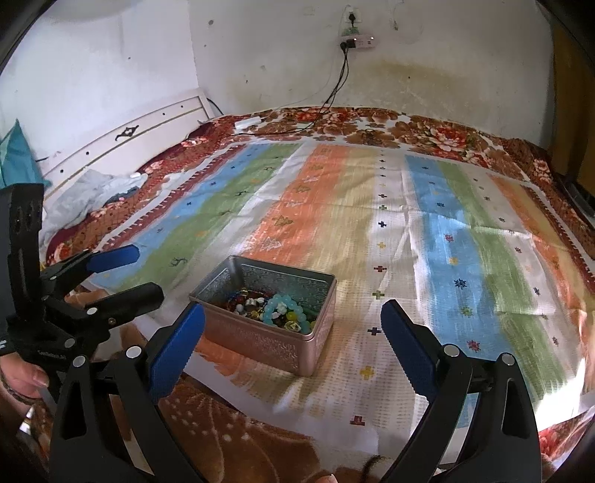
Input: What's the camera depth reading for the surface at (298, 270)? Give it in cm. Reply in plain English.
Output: About 25.9 cm.
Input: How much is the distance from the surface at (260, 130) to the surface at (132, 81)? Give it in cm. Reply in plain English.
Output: Looks like 77.2 cm.
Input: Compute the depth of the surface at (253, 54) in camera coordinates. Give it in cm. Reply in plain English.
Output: Maybe 92.8 cm.
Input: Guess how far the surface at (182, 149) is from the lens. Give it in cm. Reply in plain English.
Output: It's about 92.0 cm away.
